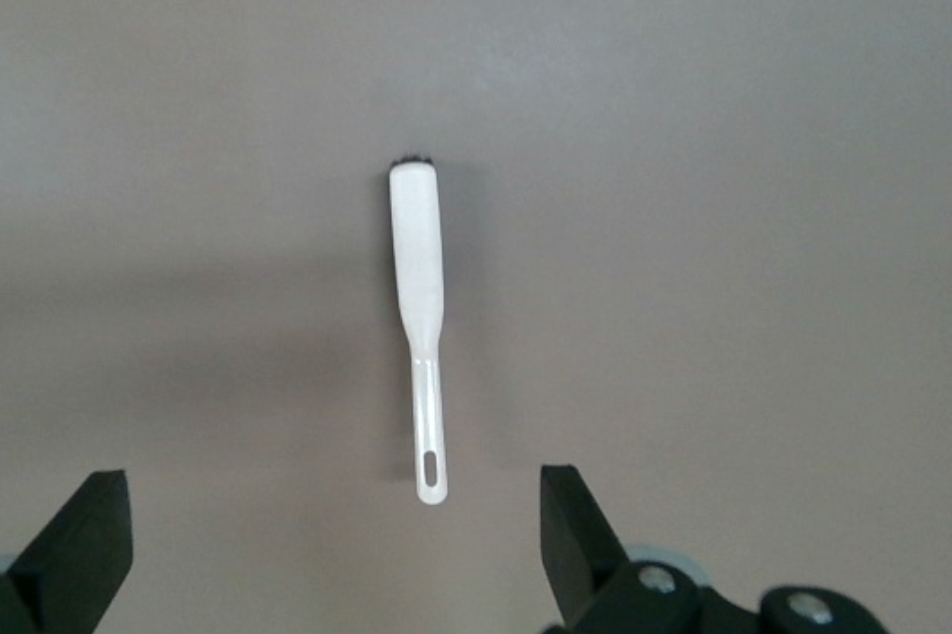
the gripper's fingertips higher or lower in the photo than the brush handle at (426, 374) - lower
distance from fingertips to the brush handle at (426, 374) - 428 millimetres
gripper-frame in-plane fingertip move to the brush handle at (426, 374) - 52 millimetres to the right and 113 millimetres down
